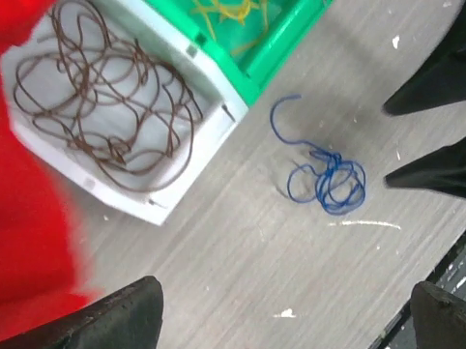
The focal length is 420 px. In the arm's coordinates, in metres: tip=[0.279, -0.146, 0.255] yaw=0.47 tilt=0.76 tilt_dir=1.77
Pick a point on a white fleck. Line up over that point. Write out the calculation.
White fleck: at (344, 222)
Spot straight below the gripper: (223, 215)
Error right in the image ~ 0.118 m
Error up in the image ~ -0.011 m
Image right, in the arm's axes = (cos(yaw), sin(yaw)) = (cos(0.47), sin(0.47)) = (0.892, 0.453)
Image up, in the arm's axes = (-sin(yaw), cos(yaw)) = (-0.453, 0.892)
Move = error right * image right + error up * image up = 0.118 * (0.892, 0.453) + (-0.011) * (-0.453, 0.892) = (0.110, 0.044) m
New position = tip + move = (0.279, -0.146) + (0.110, 0.044) = (0.389, -0.102) m
Length of the move = sqrt(0.110**2 + 0.044**2) = 0.118 m
Lined up before moving (within 0.02 m)? 0.118 >= 0.02, so no
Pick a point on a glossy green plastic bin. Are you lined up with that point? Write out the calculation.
Glossy green plastic bin: at (250, 43)
Spot straight below the gripper: (223, 215)
Error right in the image ~ 0.025 m
Error up in the image ~ 0.147 m
Image right, in the arm's axes = (cos(yaw), sin(yaw)) = (cos(0.47), sin(0.47)) = (0.892, 0.453)
Image up, in the arm's axes = (-sin(yaw), cos(yaw)) = (-0.453, 0.892)
Move = error right * image right + error up * image up = 0.025 * (0.892, 0.453) + 0.147 * (-0.453, 0.892) = (-0.044, 0.142) m
New position = tip + move = (0.279, -0.146) + (-0.044, 0.142) = (0.235, -0.004) m
Length of the move = sqrt((-0.044)**2 + 0.142**2) = 0.149 m
Lined up (within 0.02 m)? 0.149 >= 0.02, so no
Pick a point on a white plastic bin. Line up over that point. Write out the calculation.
White plastic bin: at (136, 21)
Spot straight below the gripper: (223, 215)
Error right in the image ~ -0.061 m
Error up in the image ~ 0.140 m
Image right, in the arm's axes = (cos(yaw), sin(yaw)) = (cos(0.47), sin(0.47)) = (0.892, 0.453)
Image up, in the arm's axes = (-sin(yaw), cos(yaw)) = (-0.453, 0.892)
Move = error right * image right + error up * image up = -0.061 * (0.892, 0.453) + 0.140 * (-0.453, 0.892) = (-0.118, 0.097) m
New position = tip + move = (0.279, -0.146) + (-0.118, 0.097) = (0.161, -0.049) m
Length of the move = sqrt((-0.118)**2 + 0.097**2) = 0.153 m
Lined up before moving (within 0.02 m)? 0.153 >= 0.02, so no
